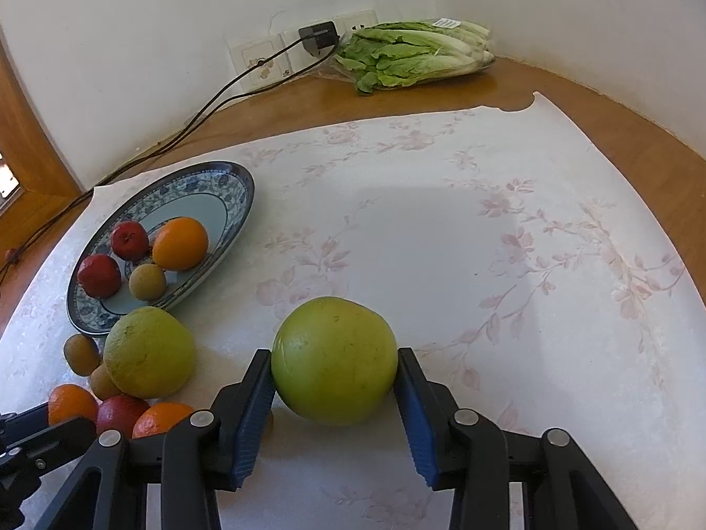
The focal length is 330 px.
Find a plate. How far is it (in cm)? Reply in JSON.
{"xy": [215, 193], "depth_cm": 24.3}
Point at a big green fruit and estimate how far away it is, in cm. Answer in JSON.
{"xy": [333, 353], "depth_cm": 9.6}
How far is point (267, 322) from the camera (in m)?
0.159
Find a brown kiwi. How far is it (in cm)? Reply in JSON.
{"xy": [81, 353], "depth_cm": 14.9}
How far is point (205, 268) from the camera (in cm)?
16.8
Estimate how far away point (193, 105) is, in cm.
43.6
